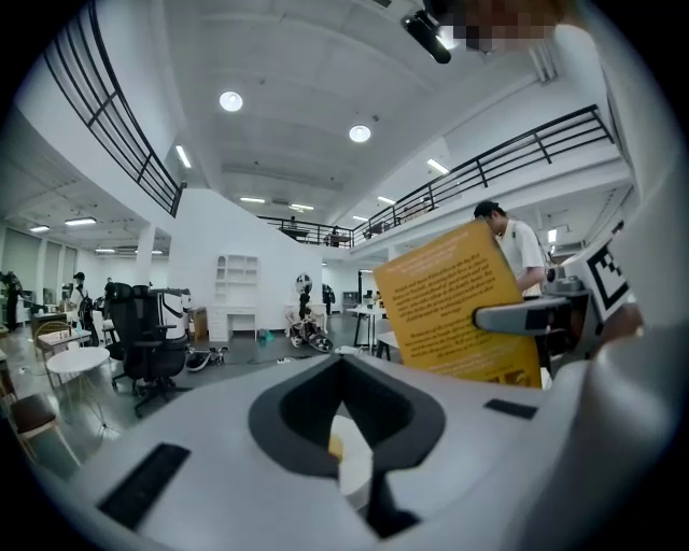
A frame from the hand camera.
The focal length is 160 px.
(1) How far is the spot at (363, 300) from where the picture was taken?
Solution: About 29.2 feet.
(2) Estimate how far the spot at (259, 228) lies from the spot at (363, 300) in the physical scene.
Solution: About 21.7 feet.
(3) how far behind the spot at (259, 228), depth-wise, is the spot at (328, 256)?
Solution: About 7.9 feet.
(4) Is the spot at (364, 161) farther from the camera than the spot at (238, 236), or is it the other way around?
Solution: The spot at (364, 161).
